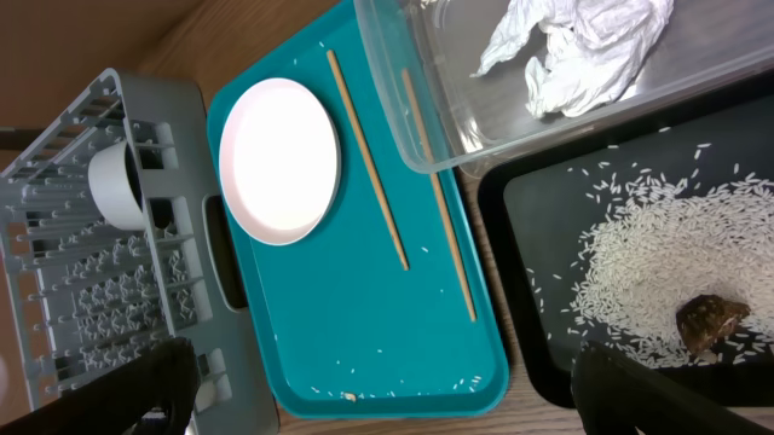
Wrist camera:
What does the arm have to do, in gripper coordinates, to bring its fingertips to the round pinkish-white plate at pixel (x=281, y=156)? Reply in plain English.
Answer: Measured from the fingertips in the gripper frame, the round pinkish-white plate at pixel (x=281, y=156) lies 4.8 inches left, 2.2 inches down and 14.8 inches forward.
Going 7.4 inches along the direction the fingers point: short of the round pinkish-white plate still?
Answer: Yes.
